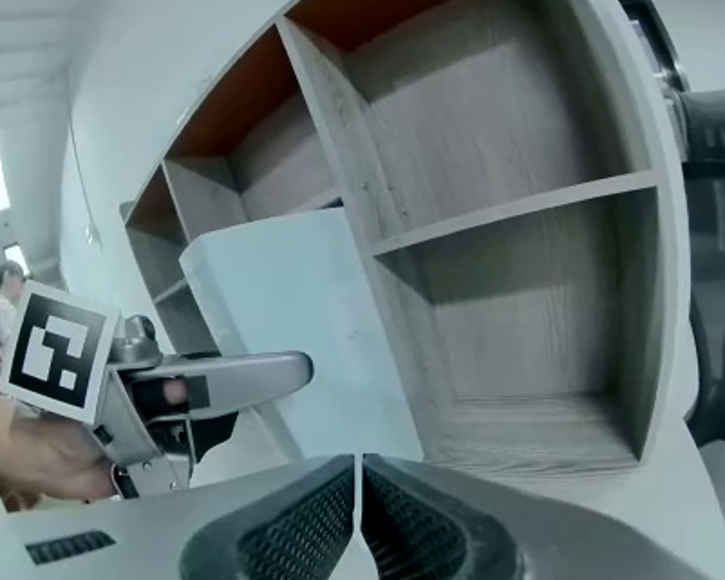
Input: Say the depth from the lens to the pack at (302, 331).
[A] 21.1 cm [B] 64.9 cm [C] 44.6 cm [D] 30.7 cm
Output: A
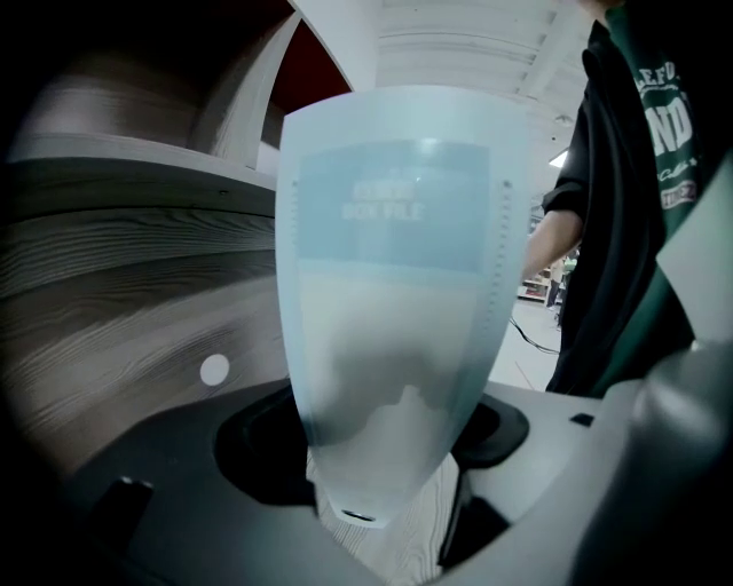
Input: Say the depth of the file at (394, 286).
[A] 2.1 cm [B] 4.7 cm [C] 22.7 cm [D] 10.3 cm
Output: B
